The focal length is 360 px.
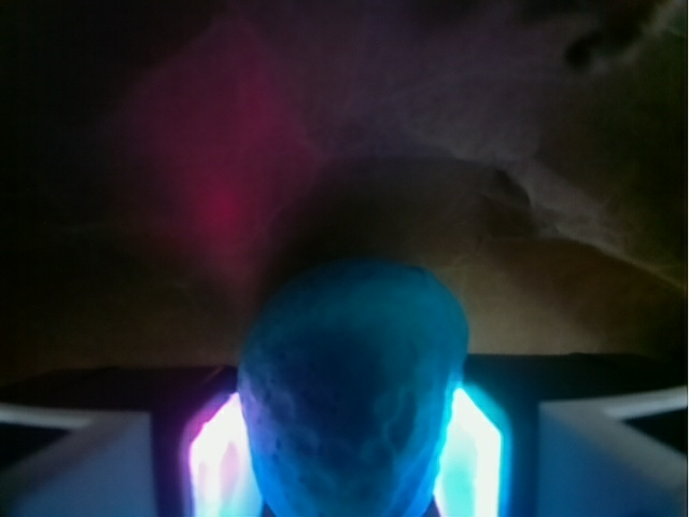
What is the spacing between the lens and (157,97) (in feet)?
0.26

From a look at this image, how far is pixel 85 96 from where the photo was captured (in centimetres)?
7.8

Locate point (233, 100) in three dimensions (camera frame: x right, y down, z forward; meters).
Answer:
(-0.021, -0.037, 0.079)

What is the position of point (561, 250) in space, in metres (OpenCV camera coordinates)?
(0.059, -0.003, 0.088)

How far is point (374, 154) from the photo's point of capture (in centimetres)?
8.3

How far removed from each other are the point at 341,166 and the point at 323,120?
0.01m

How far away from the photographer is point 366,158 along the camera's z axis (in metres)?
0.08

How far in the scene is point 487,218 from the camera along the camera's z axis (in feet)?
0.29

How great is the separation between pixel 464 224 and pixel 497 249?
1.1cm

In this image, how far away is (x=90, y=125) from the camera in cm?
8.1

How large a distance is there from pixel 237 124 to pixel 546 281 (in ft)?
0.28

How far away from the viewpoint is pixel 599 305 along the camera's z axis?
8.6 cm

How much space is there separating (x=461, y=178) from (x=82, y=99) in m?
0.09

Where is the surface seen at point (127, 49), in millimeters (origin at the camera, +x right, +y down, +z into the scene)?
(-45, -48, 75)

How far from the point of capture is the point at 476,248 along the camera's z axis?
3.50 inches

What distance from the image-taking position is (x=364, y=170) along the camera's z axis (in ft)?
0.28
